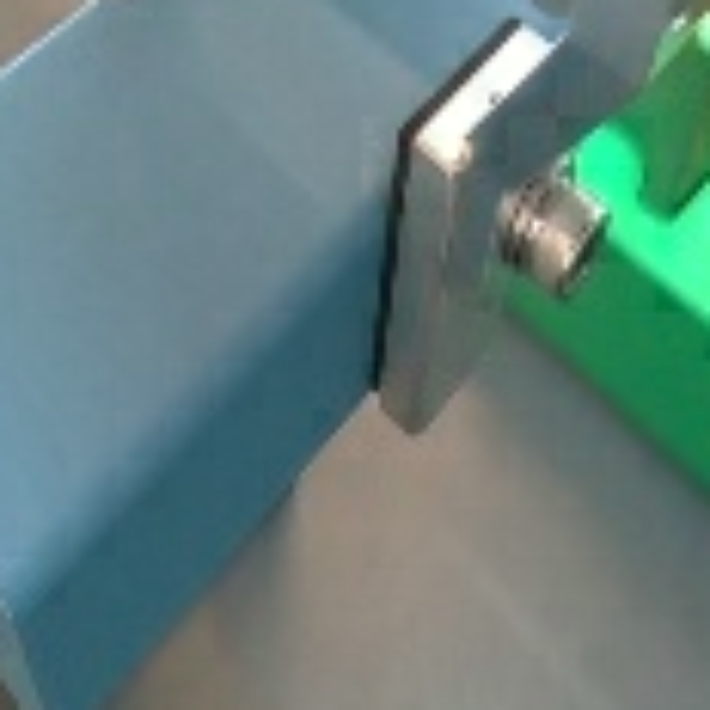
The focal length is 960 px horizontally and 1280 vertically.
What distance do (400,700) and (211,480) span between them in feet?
0.615

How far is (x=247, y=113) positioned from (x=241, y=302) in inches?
1.02

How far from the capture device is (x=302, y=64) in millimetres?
138

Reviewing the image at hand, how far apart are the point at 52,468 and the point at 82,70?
0.051 m

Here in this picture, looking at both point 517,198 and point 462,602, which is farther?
point 462,602

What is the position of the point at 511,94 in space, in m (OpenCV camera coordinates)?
(0.019, -0.024, 0.120)

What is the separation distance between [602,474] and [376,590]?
0.089m

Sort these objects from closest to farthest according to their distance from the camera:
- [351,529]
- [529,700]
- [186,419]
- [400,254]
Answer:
1. [186,419]
2. [400,254]
3. [529,700]
4. [351,529]

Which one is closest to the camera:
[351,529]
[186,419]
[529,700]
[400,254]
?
[186,419]

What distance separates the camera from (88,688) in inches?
4.58

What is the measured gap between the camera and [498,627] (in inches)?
12.10

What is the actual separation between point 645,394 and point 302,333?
9.68 inches

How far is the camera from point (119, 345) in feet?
0.367

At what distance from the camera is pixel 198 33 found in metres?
0.140

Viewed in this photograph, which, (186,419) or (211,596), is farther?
(211,596)

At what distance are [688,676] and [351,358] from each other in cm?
21.2

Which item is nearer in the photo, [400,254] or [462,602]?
[400,254]

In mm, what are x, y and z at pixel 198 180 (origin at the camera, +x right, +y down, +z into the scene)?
(-21, -17, 125)

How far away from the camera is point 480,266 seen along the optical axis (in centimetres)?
13.1

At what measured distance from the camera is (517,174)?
0.126 metres

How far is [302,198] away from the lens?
12.5cm

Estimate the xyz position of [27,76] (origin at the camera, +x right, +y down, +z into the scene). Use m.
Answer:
(-0.047, -0.030, 0.133)

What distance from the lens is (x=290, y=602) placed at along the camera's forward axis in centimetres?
30.2
